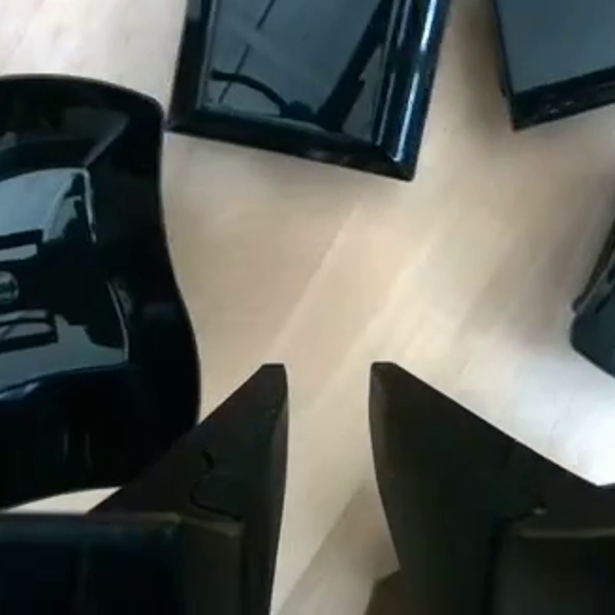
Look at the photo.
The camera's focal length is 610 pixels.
To be level with the black dish located at column 315, row 25, the gripper must still advance 7cm.
The sideways correction needed to align the end effector with the black plate located at column 604, row 10 is 9cm right.
Measured in the wrist cam image, the black plate located at column 604, row 10's vertical distance from the end effector's aim line is 7cm up.
Measured along the approach axis, the fingertips are short of the black plate located at column 604, row 10 by 8cm.
